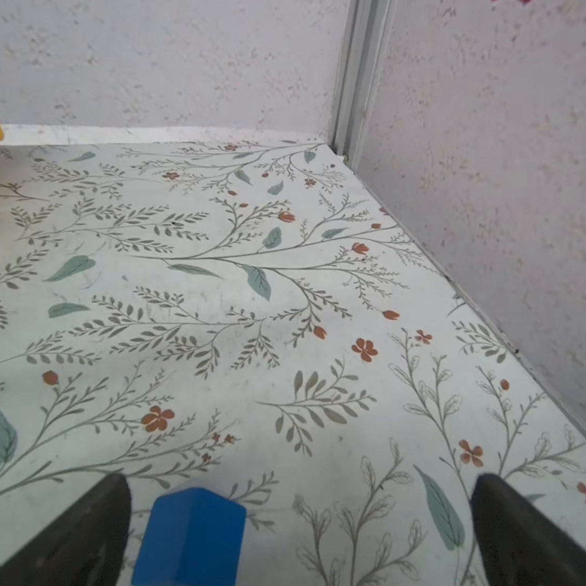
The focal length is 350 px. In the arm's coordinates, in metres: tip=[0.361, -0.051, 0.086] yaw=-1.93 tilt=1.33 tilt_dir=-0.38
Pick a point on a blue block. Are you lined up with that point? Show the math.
Blue block: pixel (189, 538)
Going straight down, the gripper lands at: (286, 579)
Offset right in the image ≈ -0.039 m
Offset up in the image ≈ 0.007 m
Image right, in the arm's axes = (cos(yaw), sin(yaw)) = (cos(-1.93), sin(-1.93)) = (-0.352, -0.936)
Image up, in the arm's axes = (-sin(yaw), cos(yaw)) = (0.936, -0.352)
Move = offset right × image right + offset up × image up = -0.039 × (-0.352, -0.936) + 0.007 × (0.936, -0.352) = (0.020, 0.034) m
Target = tip + move = (0.361, -0.051) + (0.020, 0.034) = (0.381, -0.017) m
Distance to move = √(0.020² + 0.034²) = 0.039 m
Lined up (within 0.02 m)? 0.039 ≥ 0.02, so no
